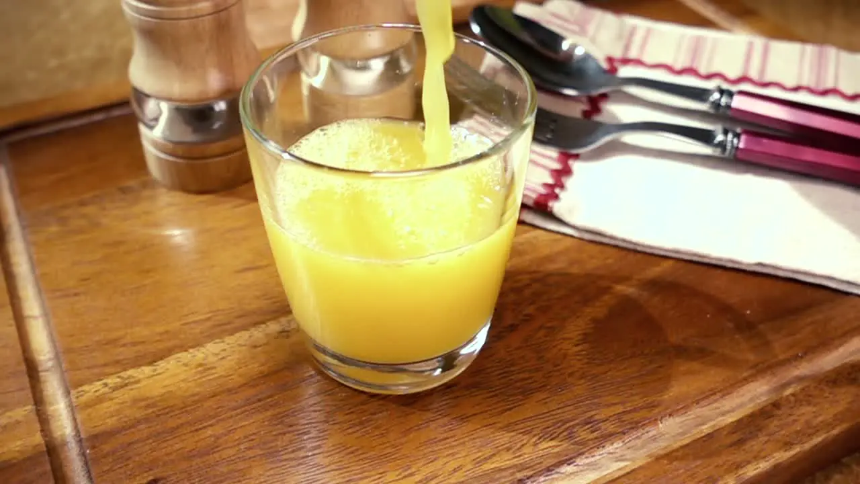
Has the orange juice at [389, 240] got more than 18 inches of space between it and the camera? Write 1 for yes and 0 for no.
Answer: 0
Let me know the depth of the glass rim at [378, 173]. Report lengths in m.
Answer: Around 0.343 metres
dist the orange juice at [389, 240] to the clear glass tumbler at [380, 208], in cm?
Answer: Around 0.9 centimetres
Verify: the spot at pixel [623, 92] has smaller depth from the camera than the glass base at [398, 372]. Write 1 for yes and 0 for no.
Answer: 0
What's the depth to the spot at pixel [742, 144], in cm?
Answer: Around 47.0 centimetres
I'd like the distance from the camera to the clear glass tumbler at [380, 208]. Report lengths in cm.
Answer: Around 36.5 centimetres
